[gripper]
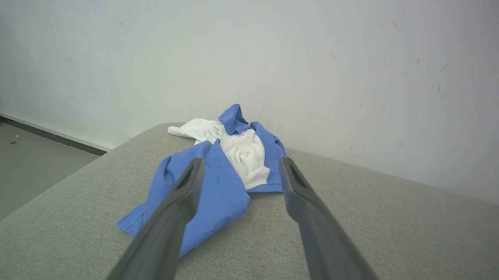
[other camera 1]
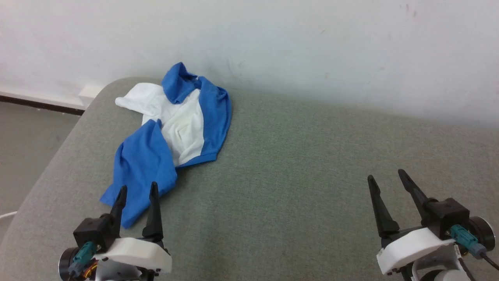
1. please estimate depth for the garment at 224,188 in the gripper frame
256 mm
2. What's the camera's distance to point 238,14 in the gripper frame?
511 mm
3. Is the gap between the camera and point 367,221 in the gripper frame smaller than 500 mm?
yes
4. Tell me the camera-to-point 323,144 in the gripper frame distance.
610 mm
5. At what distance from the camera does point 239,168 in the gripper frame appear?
314 mm
